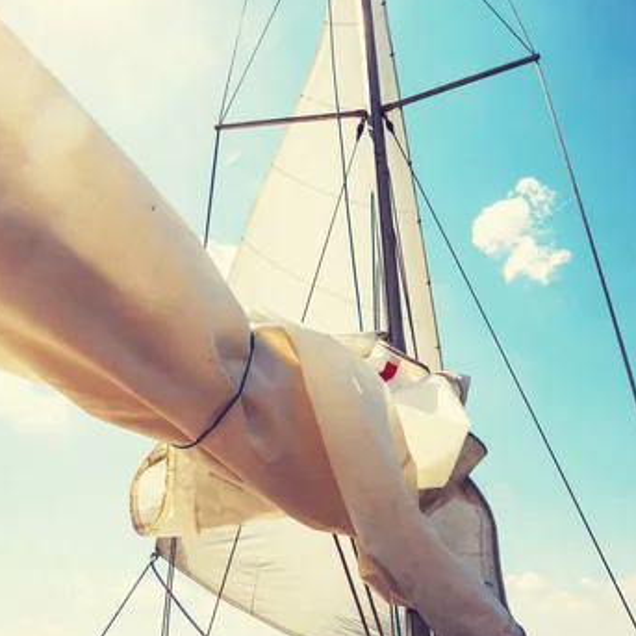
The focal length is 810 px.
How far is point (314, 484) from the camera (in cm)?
177.4
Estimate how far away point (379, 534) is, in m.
1.69
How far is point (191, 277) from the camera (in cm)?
153.8
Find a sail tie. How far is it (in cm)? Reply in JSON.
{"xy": [230, 401], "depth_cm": 161.7}
